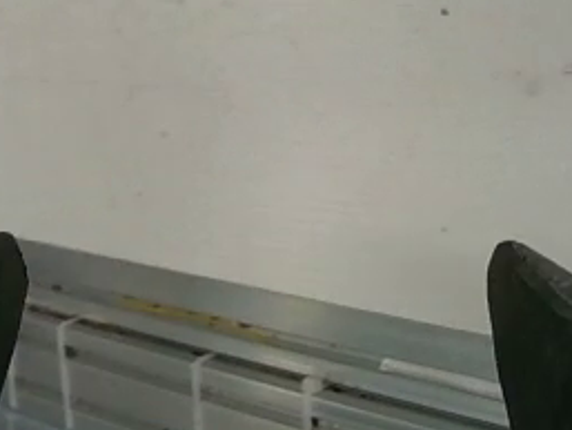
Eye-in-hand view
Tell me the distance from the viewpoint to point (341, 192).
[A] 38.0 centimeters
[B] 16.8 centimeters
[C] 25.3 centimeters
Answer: A
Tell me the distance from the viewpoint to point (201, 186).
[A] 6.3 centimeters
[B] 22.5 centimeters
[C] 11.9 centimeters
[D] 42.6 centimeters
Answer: D
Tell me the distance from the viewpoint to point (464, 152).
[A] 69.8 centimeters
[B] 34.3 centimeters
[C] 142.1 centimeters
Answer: B
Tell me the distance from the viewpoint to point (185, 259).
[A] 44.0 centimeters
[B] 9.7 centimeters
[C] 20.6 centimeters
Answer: A
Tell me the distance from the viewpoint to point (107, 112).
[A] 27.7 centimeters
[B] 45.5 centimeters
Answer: B
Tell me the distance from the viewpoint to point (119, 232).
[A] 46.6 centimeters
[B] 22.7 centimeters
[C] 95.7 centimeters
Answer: A
